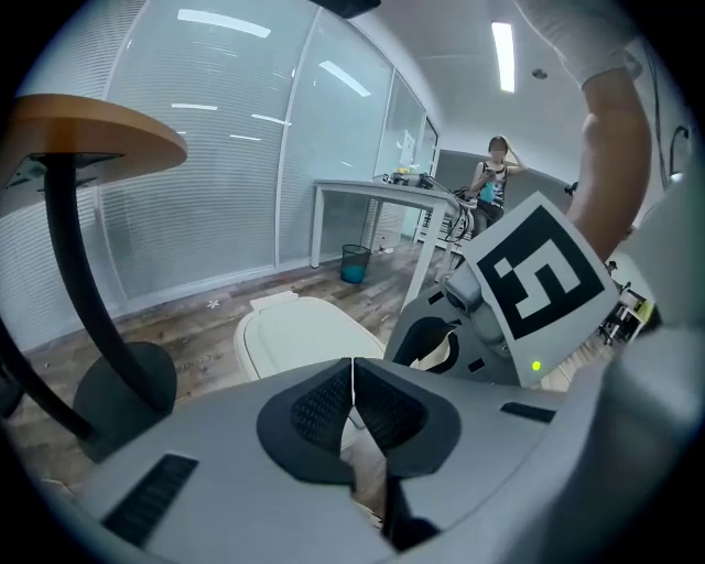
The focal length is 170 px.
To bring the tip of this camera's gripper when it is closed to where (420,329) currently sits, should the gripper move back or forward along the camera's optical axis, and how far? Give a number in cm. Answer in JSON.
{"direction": "forward", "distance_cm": 4.5}

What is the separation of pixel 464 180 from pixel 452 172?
12.69 inches

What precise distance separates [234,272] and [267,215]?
45.8 cm

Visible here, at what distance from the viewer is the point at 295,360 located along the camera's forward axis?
223mm

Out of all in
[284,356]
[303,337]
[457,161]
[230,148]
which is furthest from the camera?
[457,161]

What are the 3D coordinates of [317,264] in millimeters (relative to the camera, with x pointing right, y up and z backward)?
(-310, 145, -1455)

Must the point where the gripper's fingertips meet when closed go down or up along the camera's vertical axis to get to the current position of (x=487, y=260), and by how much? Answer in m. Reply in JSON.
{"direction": "up", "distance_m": 0.066}

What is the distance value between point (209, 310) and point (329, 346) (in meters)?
0.91

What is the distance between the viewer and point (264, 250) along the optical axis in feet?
3.72

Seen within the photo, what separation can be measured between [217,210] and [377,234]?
5.459 feet

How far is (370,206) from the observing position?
1.76 metres

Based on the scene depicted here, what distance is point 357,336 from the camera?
0.943ft

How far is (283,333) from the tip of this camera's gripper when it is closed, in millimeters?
201

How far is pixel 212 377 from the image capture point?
0.48 m

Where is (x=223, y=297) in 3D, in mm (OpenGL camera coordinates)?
(-793, -103, -869)

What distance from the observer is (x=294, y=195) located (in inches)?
43.62

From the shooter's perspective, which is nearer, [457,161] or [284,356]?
[284,356]

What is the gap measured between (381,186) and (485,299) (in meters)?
0.94

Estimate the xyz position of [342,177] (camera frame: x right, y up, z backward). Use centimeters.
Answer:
(-9.5, 92.3, -134.7)

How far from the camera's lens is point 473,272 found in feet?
0.30

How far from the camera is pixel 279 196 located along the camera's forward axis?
102.7 cm

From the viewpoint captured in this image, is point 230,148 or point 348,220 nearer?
point 230,148

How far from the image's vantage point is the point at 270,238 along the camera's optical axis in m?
1.12

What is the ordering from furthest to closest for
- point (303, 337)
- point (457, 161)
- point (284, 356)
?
1. point (457, 161)
2. point (303, 337)
3. point (284, 356)

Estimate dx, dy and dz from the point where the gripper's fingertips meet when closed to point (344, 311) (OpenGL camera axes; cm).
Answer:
(-6.0, -12.9, -89.1)

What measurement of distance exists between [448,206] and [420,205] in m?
0.16

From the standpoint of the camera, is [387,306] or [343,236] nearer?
[387,306]
